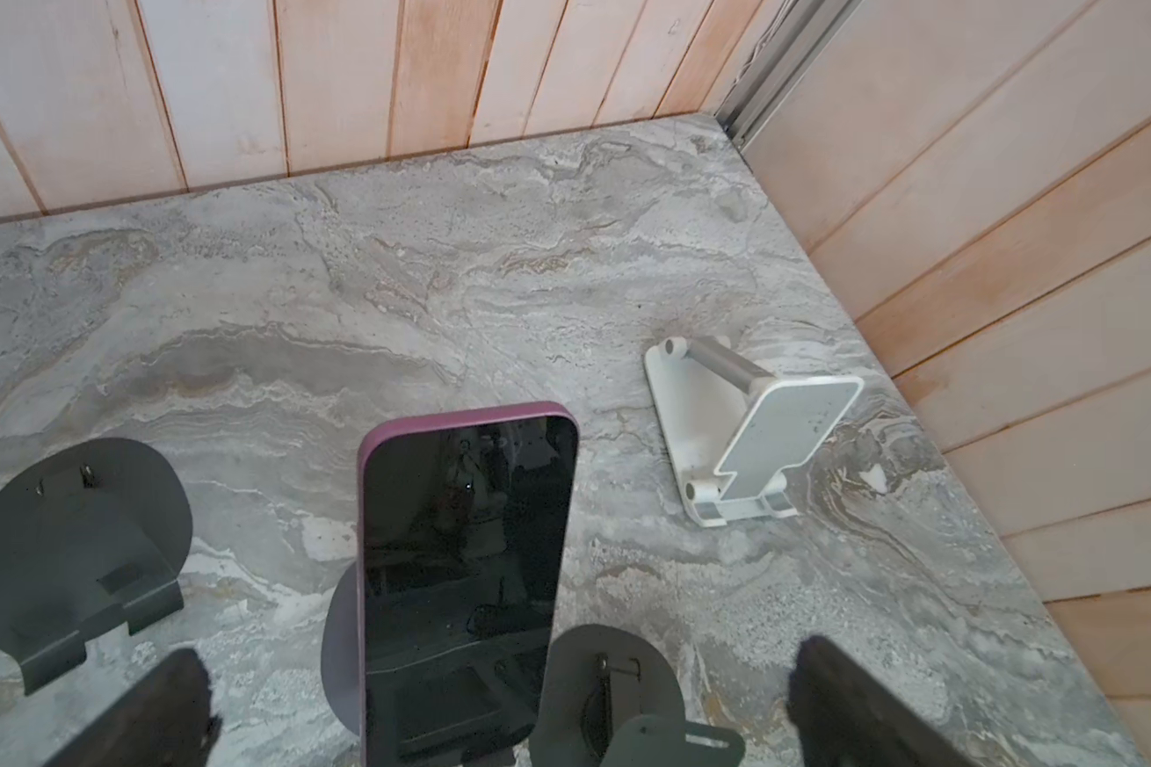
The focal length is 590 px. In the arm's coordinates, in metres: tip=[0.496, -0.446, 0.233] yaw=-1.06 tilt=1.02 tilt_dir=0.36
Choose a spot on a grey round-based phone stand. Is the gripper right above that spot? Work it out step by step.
Grey round-based phone stand: at (336, 663)
Spot straight below the gripper: (396, 702)
Gap right in the image ≈ -0.020 m
Gap up in the image ≈ 0.017 m
Image right, in the arm's axes = (cos(yaw), sin(yaw)) = (cos(-1.06), sin(-1.06)) = (0.489, -0.872)
Image up, in the arm's axes = (-sin(yaw), cos(yaw)) = (0.872, 0.489)
Move = gap right × image right + gap up × image up = -0.020 × (0.489, -0.872) + 0.017 × (0.872, 0.489) = (0.005, 0.026) m
Goal = tip + move = (0.496, -0.446) + (0.005, 0.026) = (0.501, -0.420) m
Distance to move = √(0.005² + 0.026²) = 0.026 m
Lined up (within 0.02 m)? 0.026 ≥ 0.02, so no
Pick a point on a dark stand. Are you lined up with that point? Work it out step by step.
Dark stand: at (68, 565)
Spot straight below the gripper: (396, 702)
Gap right in the image ≈ -0.119 m
Gap up in the image ≈ 0.041 m
Image right, in the arm's axes = (cos(yaw), sin(yaw)) = (cos(-1.06), sin(-1.06)) = (0.489, -0.872)
Image up, in the arm's axes = (-sin(yaw), cos(yaw)) = (0.872, 0.489)
Move = gap right × image right + gap up × image up = -0.119 × (0.489, -0.872) + 0.041 × (0.872, 0.489) = (-0.022, 0.124) m
Goal = tip + move = (0.496, -0.446) + (-0.022, 0.124) = (0.474, -0.322) m
Distance to move = √((-0.022)² + 0.124²) = 0.126 m
Lined up (within 0.02 m)? 0.126 ≥ 0.02, so no
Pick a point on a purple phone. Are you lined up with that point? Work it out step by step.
Purple phone: at (466, 481)
Spot straight below the gripper: (396, 702)
Gap right in the image ≈ 0.010 m
Gap up in the image ≈ 0.054 m
Image right, in the arm's axes = (cos(yaw), sin(yaw)) = (cos(-1.06), sin(-1.06)) = (0.489, -0.872)
Image up, in the arm's axes = (-sin(yaw), cos(yaw)) = (0.872, 0.489)
Move = gap right × image right + gap up × image up = 0.010 × (0.489, -0.872) + 0.054 × (0.872, 0.489) = (0.052, 0.018) m
Goal = tip + move = (0.496, -0.446) + (0.052, 0.018) = (0.548, -0.428) m
Distance to move = √(0.052² + 0.018²) = 0.055 m
Lined up (within 0.02 m)? 0.055 ≥ 0.02, so no
